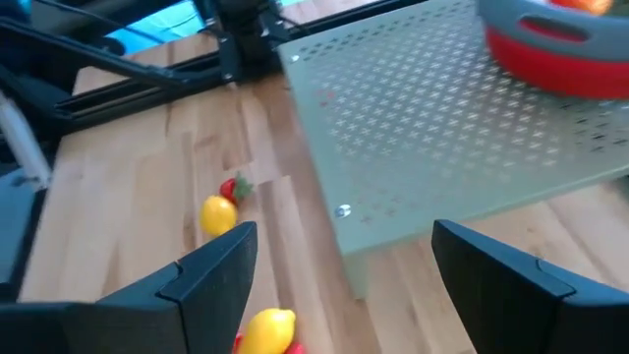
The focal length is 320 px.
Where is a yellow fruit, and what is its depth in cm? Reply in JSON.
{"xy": [269, 332], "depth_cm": 28.9}
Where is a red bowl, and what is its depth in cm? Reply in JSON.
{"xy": [568, 75], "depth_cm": 20.6}
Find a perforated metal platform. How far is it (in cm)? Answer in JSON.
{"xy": [442, 142], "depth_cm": 23.1}
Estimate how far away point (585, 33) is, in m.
0.158
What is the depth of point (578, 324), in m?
0.054
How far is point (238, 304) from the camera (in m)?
0.087
